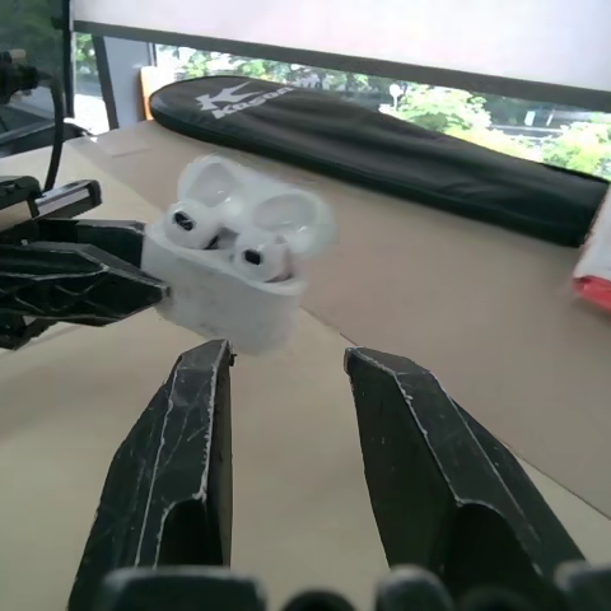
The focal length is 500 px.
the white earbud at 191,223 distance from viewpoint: 169 millimeters
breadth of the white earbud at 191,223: 19 millimeters
